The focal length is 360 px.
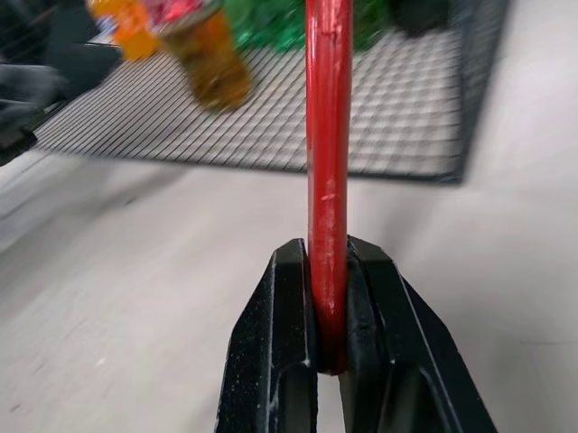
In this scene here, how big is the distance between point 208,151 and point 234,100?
0.049 meters

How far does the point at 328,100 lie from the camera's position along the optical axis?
67mm

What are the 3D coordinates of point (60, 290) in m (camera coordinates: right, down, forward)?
(-0.141, 0.048, 0.222)

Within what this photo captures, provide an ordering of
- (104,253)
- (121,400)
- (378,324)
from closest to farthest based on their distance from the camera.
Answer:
1. (378,324)
2. (121,400)
3. (104,253)

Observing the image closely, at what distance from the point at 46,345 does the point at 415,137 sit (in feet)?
0.776

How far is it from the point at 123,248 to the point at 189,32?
0.155 metres

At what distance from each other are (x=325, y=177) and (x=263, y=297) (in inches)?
1.03

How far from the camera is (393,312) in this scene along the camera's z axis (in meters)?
0.064

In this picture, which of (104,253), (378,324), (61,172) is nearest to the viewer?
(378,324)

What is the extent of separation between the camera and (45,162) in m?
0.362

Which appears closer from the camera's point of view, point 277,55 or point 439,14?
point 439,14

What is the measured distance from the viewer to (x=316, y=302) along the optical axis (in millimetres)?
70

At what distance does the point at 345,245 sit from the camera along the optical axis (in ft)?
0.227

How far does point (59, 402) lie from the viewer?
163 millimetres

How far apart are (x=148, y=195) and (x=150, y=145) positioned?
2.69 inches

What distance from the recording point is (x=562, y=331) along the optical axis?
11.8cm

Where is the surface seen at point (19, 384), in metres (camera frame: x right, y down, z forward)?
(-0.134, 0.086, 0.178)

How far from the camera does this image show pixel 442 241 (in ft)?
0.516

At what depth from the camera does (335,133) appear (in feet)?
0.221

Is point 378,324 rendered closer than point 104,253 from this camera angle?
Yes

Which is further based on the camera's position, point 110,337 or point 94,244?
point 94,244

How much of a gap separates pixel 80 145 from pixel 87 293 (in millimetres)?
206

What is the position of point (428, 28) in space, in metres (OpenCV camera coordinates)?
(0.108, -0.140, 0.264)
